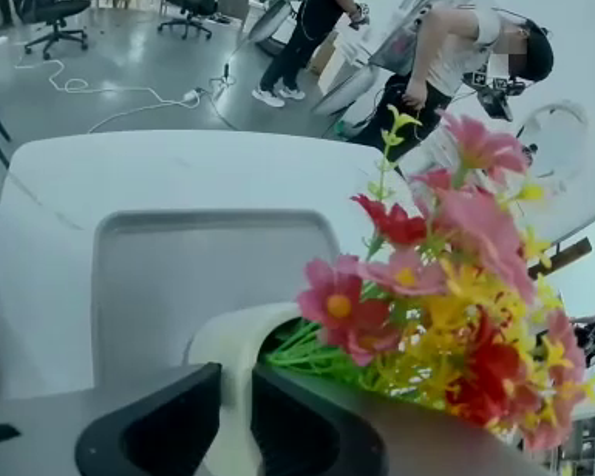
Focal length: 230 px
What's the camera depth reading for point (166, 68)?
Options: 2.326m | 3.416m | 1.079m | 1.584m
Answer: 1.584m
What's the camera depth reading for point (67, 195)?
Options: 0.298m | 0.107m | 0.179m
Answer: 0.179m
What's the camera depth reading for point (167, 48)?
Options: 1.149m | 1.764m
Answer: 1.764m
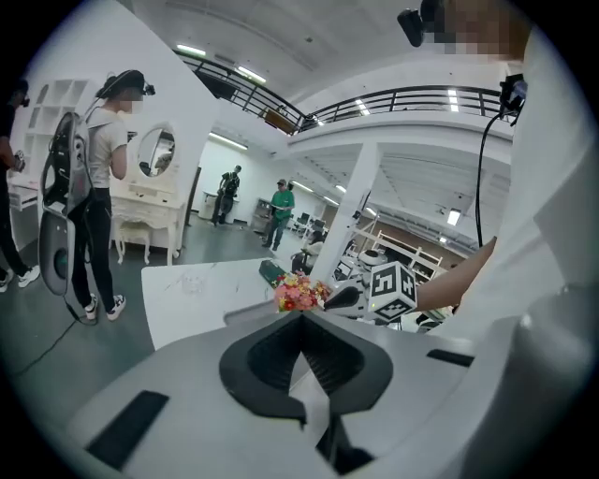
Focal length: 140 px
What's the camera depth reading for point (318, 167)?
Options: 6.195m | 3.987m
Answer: 3.987m
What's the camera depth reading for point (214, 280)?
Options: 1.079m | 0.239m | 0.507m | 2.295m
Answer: 0.507m
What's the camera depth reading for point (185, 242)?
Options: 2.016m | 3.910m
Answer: 2.016m
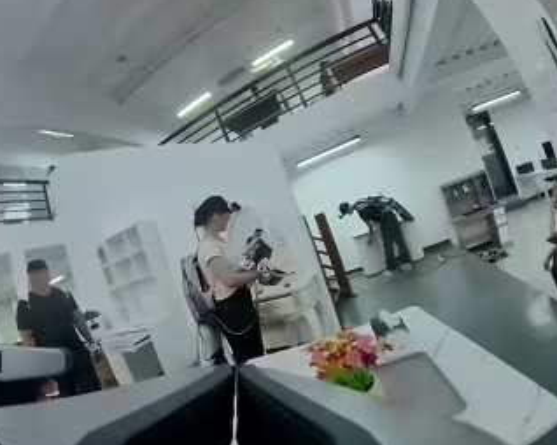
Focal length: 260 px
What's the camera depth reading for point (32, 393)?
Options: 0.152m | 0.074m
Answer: 0.152m
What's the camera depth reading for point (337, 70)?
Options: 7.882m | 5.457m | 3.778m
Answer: 3.778m
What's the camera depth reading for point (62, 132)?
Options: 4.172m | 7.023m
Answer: 4.172m
